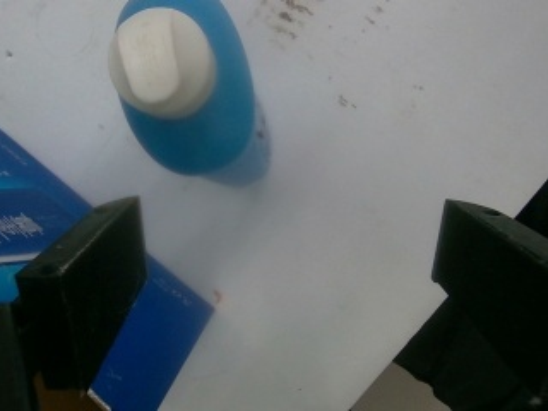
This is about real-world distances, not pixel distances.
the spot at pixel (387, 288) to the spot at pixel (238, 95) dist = 22.4 cm.
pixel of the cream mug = Not visible.
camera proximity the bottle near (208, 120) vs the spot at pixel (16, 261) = The bottle near (208, 120).
